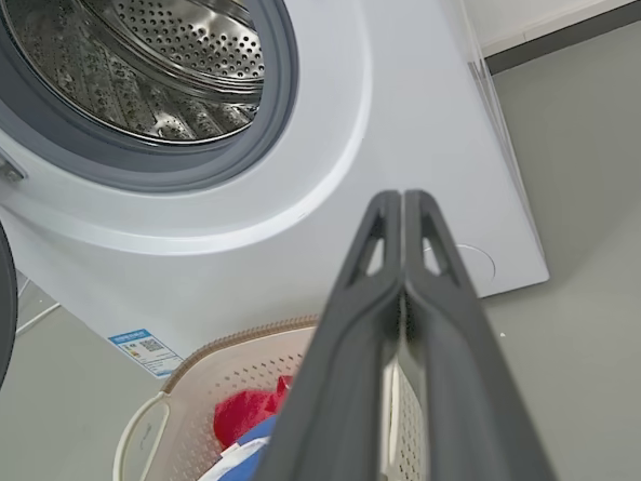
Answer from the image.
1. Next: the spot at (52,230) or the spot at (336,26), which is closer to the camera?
spot at (336,26)
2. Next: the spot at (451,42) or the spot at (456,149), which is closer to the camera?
spot at (451,42)
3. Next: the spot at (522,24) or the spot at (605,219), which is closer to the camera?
spot at (605,219)
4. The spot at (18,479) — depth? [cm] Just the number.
95
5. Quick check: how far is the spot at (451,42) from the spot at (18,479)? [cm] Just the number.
95
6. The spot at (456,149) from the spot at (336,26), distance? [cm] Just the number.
17
